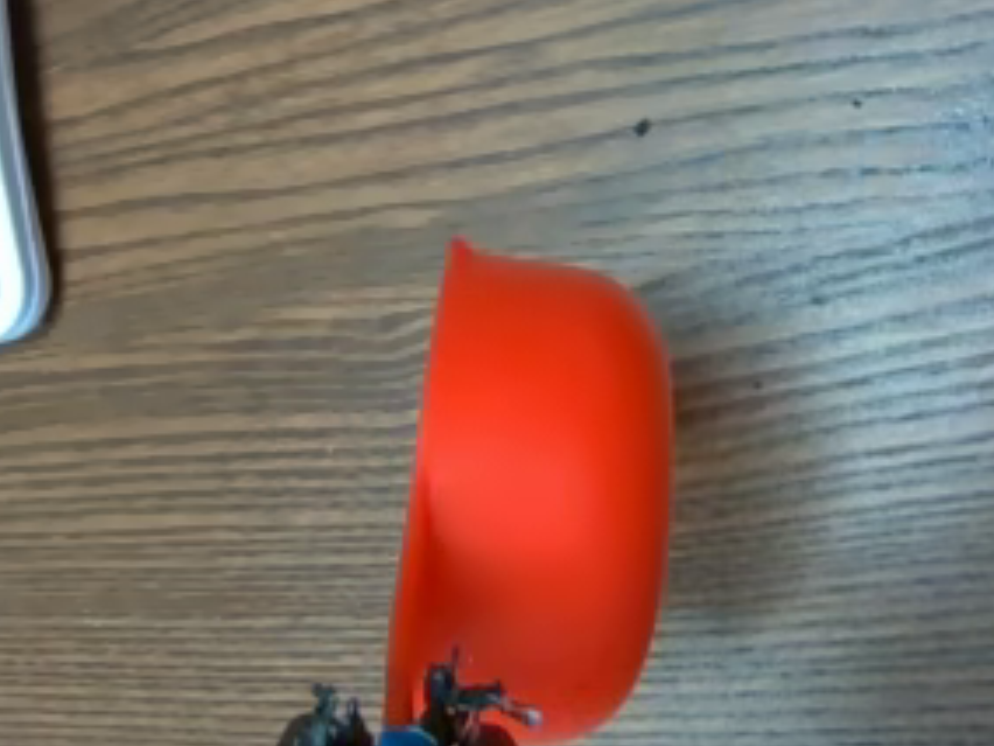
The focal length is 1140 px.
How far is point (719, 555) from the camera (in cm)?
20.4
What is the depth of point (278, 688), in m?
0.242
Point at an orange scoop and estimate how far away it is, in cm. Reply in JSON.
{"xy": [533, 558], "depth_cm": 12.1}
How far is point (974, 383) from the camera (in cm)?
18.8
